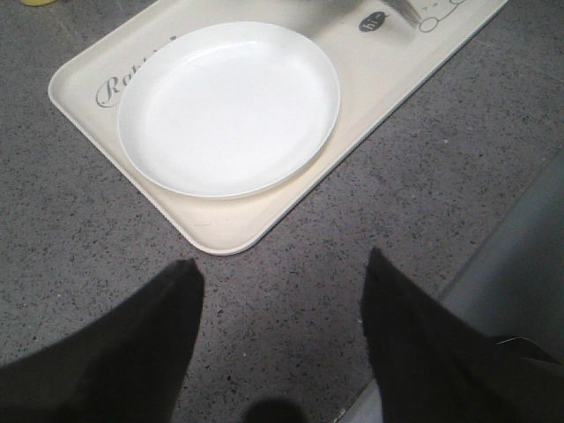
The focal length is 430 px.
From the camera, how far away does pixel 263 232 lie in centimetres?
30.8

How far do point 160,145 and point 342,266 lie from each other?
0.18 m

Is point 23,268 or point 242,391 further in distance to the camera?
point 23,268

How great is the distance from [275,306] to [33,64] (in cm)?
35.2

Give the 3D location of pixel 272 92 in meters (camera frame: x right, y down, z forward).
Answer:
(-0.009, -0.087, 0.375)

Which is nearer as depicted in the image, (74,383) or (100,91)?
(74,383)

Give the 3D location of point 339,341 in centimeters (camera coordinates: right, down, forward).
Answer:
(3.6, 9.4, 27.2)

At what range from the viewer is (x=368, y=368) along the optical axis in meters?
0.26

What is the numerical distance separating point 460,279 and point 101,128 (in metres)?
0.31

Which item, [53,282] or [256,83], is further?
[256,83]

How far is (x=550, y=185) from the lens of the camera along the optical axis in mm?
308

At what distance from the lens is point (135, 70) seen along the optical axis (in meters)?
0.41

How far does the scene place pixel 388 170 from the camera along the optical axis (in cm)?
32.9

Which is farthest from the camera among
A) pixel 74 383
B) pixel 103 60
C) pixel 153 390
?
pixel 103 60

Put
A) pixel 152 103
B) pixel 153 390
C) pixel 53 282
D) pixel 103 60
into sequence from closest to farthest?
pixel 153 390, pixel 53 282, pixel 152 103, pixel 103 60

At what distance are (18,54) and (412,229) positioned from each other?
0.42 meters

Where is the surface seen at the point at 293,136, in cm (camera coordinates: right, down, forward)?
(0.8, -4.5, 34.9)

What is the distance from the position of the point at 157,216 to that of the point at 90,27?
0.815 ft

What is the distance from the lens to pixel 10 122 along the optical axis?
1.317 feet

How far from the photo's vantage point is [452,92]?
1.172ft

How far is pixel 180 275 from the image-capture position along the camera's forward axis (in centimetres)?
10.4

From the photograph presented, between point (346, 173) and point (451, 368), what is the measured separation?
0.861ft

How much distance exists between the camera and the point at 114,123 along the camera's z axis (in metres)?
0.38
